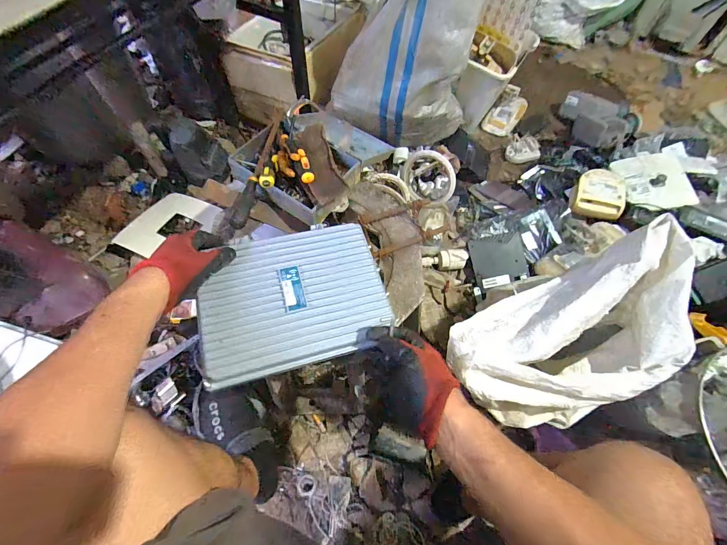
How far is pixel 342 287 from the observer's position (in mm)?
511

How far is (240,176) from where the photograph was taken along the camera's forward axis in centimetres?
64.8

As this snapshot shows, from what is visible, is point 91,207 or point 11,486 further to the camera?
point 91,207

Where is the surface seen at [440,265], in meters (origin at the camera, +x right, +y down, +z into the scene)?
(0.228, -0.022, 0.982)

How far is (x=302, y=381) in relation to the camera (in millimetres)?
856

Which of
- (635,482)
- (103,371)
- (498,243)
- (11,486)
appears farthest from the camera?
(498,243)

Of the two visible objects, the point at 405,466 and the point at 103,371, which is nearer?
the point at 103,371

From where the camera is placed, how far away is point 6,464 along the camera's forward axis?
22.2 cm

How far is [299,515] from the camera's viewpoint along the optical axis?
2.415ft

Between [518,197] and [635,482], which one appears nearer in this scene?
[635,482]

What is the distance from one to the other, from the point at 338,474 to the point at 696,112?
5.851 ft

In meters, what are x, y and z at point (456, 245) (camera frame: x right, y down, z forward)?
(0.286, -0.083, 1.027)

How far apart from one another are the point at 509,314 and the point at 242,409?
1.855 feet

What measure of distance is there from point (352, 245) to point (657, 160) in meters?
0.987

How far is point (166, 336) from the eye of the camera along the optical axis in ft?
2.775

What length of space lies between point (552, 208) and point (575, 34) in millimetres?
1069

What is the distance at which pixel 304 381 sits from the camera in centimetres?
85.6

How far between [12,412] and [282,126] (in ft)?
1.983

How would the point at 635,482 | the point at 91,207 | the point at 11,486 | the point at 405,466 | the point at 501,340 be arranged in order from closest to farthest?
the point at 11,486 < the point at 635,482 < the point at 501,340 < the point at 405,466 < the point at 91,207

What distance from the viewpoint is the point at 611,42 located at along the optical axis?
158.0 cm

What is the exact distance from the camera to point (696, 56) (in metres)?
1.484

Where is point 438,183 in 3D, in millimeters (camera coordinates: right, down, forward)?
(248, -295, 1101)

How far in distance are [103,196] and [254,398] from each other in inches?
34.79
